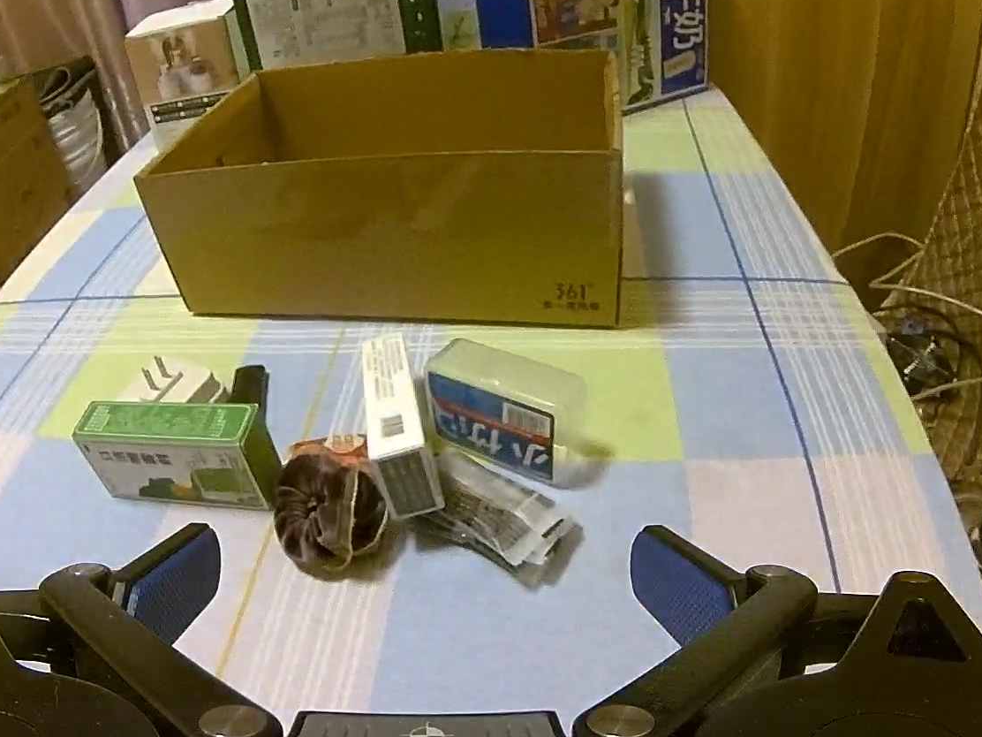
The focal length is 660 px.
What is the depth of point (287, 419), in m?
0.419
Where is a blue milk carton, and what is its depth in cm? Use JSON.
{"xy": [613, 1], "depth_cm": 60.0}
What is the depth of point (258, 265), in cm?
46.8
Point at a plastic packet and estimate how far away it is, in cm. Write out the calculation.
Location: (498, 521)
Endpoints: (473, 547), (511, 479)
Span in the image = √((511 − 473)² + (547 − 479)²) = 78 px
Actual span ≈ 3.9 cm
Distance = focal length × actual span ÷ span in the image = 660 × 3.9 ÷ 78 = 33.0 cm
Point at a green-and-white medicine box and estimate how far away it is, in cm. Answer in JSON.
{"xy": [170, 451], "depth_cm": 34.0}
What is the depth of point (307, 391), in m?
0.438
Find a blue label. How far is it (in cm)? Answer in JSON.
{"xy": [502, 415], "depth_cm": 34.0}
